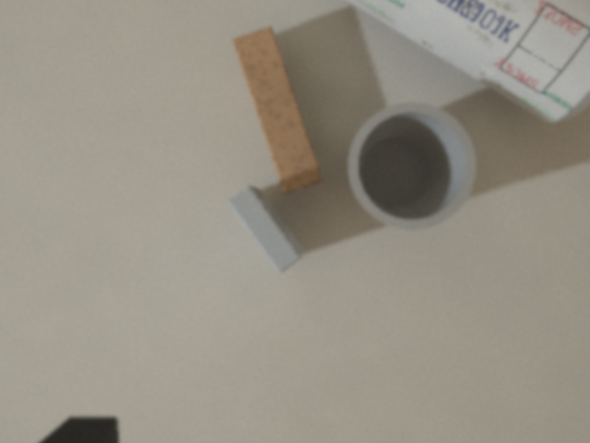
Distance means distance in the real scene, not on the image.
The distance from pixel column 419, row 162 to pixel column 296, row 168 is 2.4 inches.
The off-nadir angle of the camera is 1°.
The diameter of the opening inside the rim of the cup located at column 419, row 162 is 1.7 inches.
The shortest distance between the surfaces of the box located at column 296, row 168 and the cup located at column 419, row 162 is 0.5 inches.
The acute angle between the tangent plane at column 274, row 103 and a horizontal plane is 0°.
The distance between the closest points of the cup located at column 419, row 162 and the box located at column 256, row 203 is 1.2 inches.
